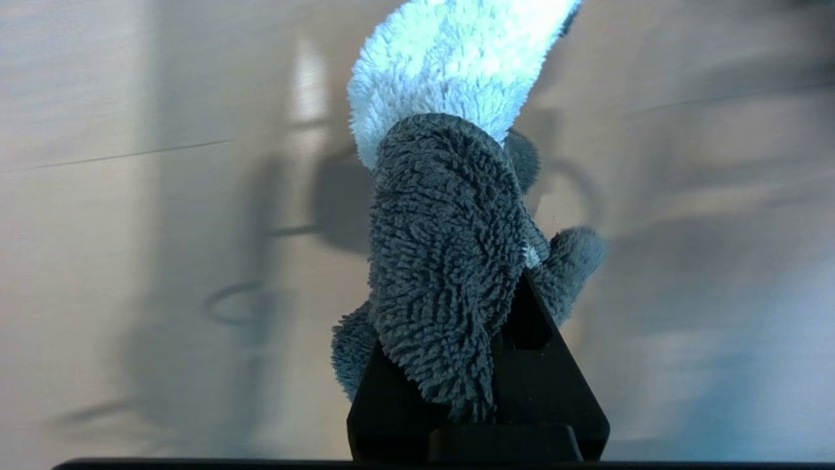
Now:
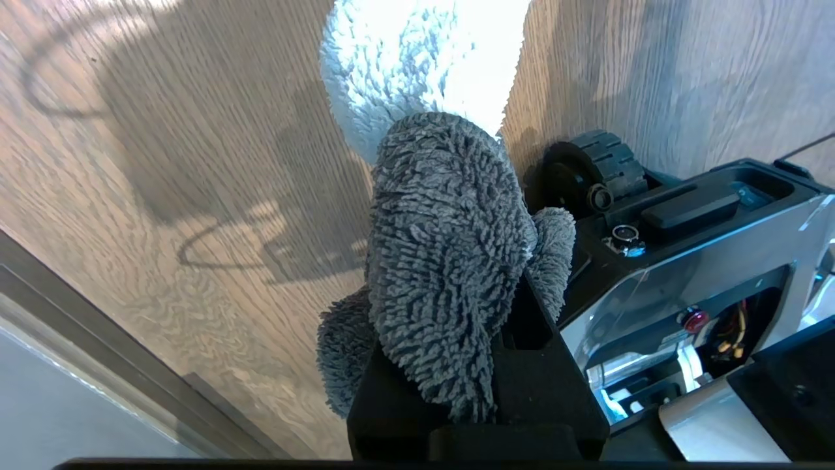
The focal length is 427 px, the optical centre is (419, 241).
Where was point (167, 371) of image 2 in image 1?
out of view
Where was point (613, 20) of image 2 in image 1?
[670, 341]
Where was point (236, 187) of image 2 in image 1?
[142, 420]
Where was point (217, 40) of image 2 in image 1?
[137, 286]
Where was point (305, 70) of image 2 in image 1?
[237, 328]
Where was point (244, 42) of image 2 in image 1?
[168, 292]
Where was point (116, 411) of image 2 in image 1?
out of view
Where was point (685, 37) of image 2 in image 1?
[789, 377]
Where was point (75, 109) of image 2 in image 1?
out of view
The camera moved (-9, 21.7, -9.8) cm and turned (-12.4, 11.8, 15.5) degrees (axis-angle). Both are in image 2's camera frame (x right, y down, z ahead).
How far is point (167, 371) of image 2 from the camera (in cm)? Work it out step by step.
In image 1: out of view, so can't triangulate
Depth by eye ≈ 57.1 cm
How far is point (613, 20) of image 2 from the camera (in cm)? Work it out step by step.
In image 1: (670, 341)
Lens distortion: small
Corrected for the turn = (670, 341) rotated by (12.4, -11.8, -15.5) degrees = (565, 191)
Parallax in y = 191 − 20 = 171 px
Pixels from centre = 191 − 241 = -50 px
Depth = (focal length × move down − pixels from centre × move ahead) / parallax = (427 × 21.7 − (-50) × (-9.8)) / 171 = (9265.9 − 490) / 171 = 8775.9 / 171 = 51.3 cm
